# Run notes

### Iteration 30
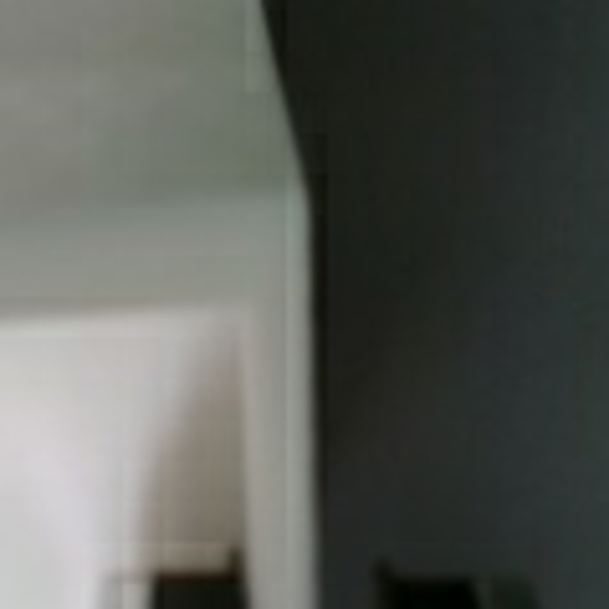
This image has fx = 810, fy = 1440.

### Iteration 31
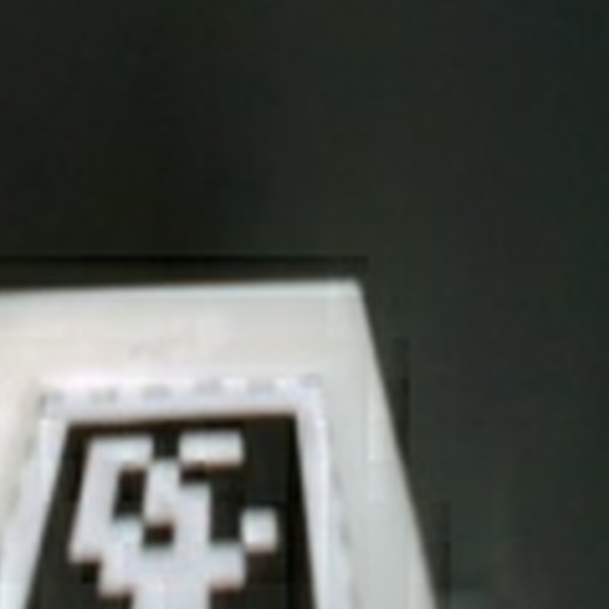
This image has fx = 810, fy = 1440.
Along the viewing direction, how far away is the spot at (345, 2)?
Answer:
5.0in
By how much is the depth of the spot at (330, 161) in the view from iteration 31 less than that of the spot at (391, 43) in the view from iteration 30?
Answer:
1.7in
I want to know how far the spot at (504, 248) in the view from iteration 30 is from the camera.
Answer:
7.4in
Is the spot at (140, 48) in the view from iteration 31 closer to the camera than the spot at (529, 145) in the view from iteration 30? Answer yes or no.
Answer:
yes
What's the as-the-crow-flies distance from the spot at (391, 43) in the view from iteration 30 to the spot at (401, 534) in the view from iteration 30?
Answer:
2.7in
